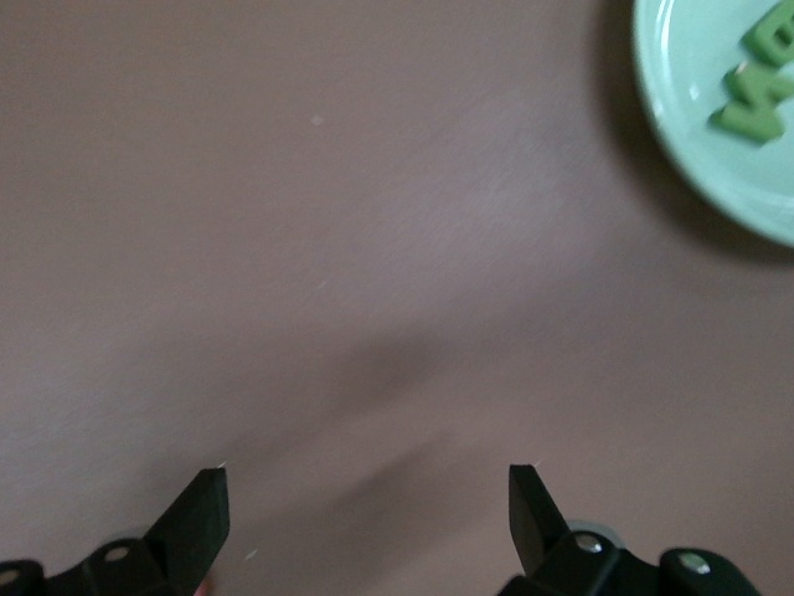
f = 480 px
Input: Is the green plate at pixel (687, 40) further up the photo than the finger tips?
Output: yes
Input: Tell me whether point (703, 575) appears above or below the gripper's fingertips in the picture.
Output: below
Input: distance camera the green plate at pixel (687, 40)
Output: 22.5 cm
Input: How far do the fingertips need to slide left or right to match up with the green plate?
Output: right 14.8 cm
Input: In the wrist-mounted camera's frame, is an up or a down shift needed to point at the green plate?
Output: up
